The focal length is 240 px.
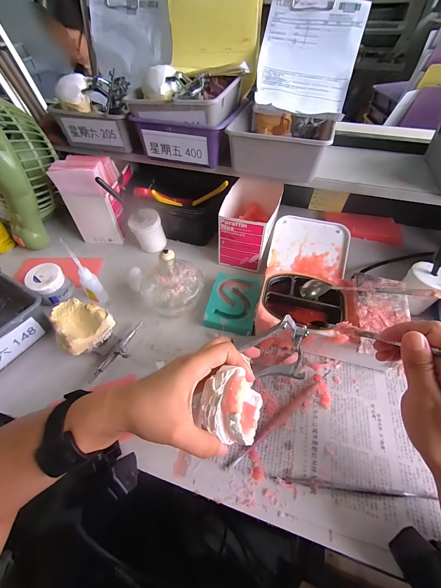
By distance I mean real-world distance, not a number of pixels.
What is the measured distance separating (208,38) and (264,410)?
0.613 m

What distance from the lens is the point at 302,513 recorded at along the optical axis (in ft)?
0.787

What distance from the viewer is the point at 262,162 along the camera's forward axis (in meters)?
0.409

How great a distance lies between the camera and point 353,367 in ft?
1.097

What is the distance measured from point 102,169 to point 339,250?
0.431 m

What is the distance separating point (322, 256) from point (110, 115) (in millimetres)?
434

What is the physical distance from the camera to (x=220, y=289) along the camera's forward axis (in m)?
0.397

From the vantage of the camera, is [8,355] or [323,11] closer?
[8,355]

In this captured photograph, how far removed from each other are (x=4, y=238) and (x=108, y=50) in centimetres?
43.9

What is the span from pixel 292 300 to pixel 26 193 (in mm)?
474

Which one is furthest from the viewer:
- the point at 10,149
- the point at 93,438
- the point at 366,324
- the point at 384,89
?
the point at 384,89

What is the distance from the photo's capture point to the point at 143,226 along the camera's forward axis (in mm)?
433

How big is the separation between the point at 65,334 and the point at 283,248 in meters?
0.352

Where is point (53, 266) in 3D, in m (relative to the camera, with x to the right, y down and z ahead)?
(-0.263, -0.043, 0.382)

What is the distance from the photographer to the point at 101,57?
1.680 ft

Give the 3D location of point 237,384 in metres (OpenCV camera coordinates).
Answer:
(0.016, 0.082, 0.219)

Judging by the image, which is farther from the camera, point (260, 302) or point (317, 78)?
point (317, 78)

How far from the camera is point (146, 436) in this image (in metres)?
0.197

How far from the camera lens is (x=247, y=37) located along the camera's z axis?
412mm

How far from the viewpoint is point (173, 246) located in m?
0.491

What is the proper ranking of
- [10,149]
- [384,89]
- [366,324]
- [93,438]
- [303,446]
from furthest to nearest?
1. [384,89]
2. [10,149]
3. [366,324]
4. [303,446]
5. [93,438]

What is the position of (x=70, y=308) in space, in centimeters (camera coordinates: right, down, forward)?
(-20.7, 2.0, 33.5)

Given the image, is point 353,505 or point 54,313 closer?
point 353,505
